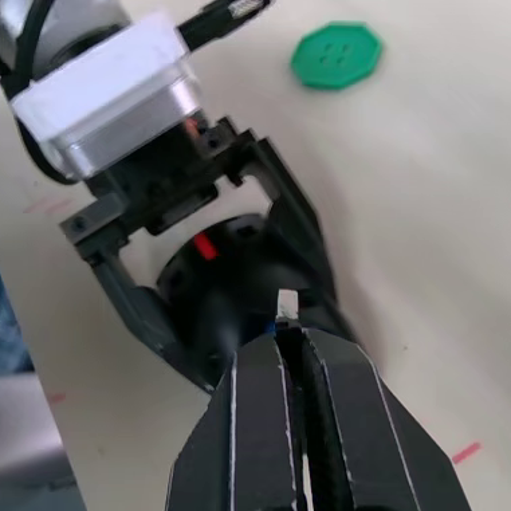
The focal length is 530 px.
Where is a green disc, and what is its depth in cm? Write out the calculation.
Position in the image: (334, 58)
Endpoints: (297, 75), (376, 36)
Span in pixels = √((376 - 297)² + (75 - 36)²) = 88 px
True span ≈ 4.6 cm
Distance = focal length × true span / span in pixels = 530 × 4.6 / 88 = 27.7 cm
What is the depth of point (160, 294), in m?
0.221
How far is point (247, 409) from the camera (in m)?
0.069
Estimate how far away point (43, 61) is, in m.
0.182
